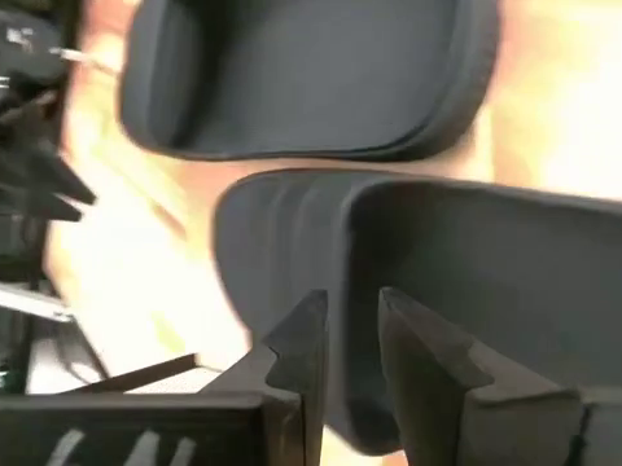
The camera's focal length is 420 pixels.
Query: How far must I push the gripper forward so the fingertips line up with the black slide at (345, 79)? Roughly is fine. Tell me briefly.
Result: I'd say 7 centimeters.
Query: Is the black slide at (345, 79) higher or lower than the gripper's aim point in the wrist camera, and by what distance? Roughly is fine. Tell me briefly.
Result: Offset is 6 centimeters up.
